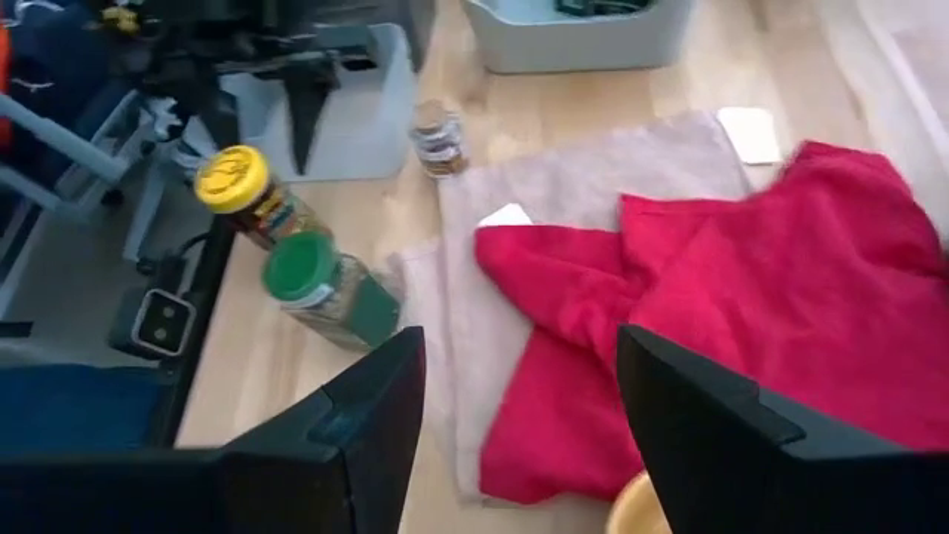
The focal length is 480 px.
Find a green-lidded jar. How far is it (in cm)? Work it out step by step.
Location: (323, 287)
Edge pixels: (307, 324), (357, 258)
Apparent size = √((357 − 307)² + (324 − 258)²) = 83 px
True size ≈ 5.0 cm
Distance from the camera = focal length × true size / apparent size = 480 × 5.0 / 83 = 28.9 cm
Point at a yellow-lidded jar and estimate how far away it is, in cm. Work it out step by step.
Location: (239, 190)
Edge pixels: (239, 229), (284, 184)
Apparent size = √((284 − 239)² + (229 − 184)²) = 64 px
True size ≈ 4.4 cm
Distance from the camera = focal length × true size / apparent size = 480 × 4.4 / 64 = 33.0 cm
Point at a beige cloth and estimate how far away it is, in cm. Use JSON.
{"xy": [668, 160], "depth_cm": 37.2}
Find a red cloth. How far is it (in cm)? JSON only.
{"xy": [786, 279], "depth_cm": 29.6}
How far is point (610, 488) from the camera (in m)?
0.243
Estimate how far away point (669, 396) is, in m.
0.083
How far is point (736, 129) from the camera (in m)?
0.375
